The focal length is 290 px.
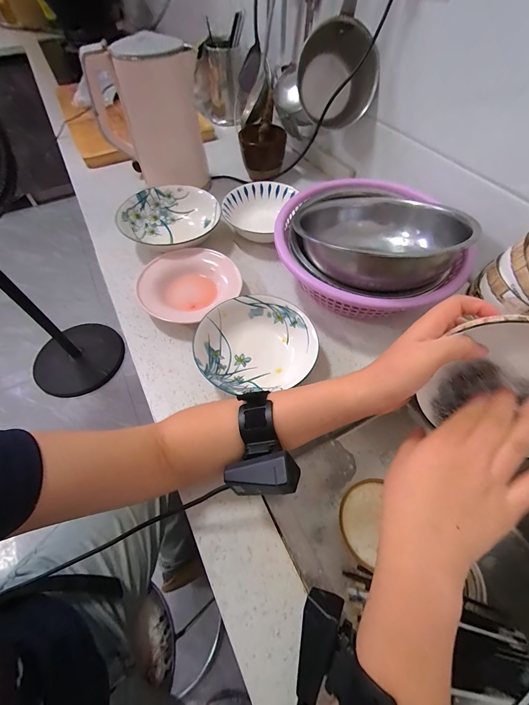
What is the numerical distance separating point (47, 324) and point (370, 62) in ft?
4.033

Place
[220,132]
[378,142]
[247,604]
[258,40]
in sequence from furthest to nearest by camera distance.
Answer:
[220,132] → [258,40] → [378,142] → [247,604]

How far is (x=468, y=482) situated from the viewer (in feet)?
0.734

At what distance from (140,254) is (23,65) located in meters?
1.513

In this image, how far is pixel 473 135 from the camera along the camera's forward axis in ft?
1.639

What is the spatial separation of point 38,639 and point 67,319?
1.412 m

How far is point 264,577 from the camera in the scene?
308mm

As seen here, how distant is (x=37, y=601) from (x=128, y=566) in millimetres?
134

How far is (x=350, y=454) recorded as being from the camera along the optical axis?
56.8cm

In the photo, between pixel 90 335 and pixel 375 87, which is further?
pixel 90 335

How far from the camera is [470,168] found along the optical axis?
0.531m

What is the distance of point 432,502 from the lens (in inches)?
8.65

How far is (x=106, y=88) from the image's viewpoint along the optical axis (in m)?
0.788

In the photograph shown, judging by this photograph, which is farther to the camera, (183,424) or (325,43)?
(325,43)

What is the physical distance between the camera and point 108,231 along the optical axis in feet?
1.993

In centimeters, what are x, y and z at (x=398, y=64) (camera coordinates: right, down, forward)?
(22.8, -49.1, 49.1)

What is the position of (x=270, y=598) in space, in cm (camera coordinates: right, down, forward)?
(0.6, 25.6, 30.0)

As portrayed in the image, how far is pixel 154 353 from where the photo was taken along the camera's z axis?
1.497 ft

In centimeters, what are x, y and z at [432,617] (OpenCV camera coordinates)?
(11.0, 17.4, 18.9)

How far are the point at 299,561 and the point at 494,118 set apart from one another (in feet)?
2.366

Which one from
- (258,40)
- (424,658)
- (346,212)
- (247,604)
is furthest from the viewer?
(258,40)

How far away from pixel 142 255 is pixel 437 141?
1.928 feet

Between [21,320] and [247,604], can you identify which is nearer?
[247,604]
